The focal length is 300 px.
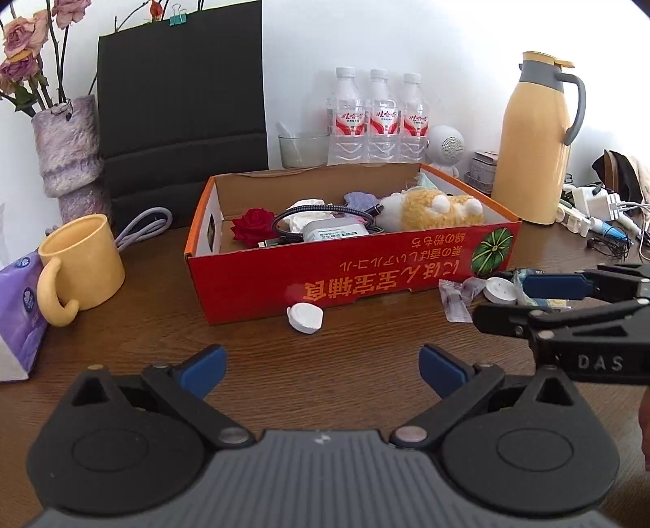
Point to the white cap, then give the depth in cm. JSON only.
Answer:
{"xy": [306, 318], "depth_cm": 24.1}

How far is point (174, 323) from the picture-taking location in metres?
0.248

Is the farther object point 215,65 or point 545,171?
point 545,171

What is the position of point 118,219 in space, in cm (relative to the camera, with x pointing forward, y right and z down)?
(38.7, -31.6, -8.0)

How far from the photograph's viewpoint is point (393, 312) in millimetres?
262

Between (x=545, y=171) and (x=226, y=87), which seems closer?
(x=226, y=87)

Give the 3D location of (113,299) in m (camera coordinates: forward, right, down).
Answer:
(0.272, -0.228, 0.030)

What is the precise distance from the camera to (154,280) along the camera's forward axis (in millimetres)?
304

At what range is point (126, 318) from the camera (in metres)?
0.250

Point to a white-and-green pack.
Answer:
(335, 232)

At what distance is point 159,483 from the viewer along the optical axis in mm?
39

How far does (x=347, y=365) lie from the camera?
215mm

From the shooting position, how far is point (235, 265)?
218 mm

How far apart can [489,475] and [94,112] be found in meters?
0.569

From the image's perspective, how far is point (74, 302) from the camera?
23.8 centimetres

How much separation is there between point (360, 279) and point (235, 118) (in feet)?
0.925

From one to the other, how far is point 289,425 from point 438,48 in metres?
0.651

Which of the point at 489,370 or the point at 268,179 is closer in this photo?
the point at 489,370

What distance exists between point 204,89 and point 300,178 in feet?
0.617
